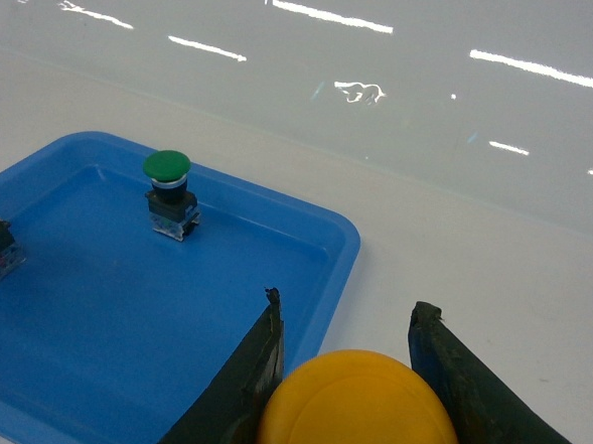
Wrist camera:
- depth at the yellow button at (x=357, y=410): 0.068 m.
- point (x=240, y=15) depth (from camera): 0.506 m.
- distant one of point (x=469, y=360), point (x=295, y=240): Point (x=295, y=240).
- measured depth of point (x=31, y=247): 0.353 m.
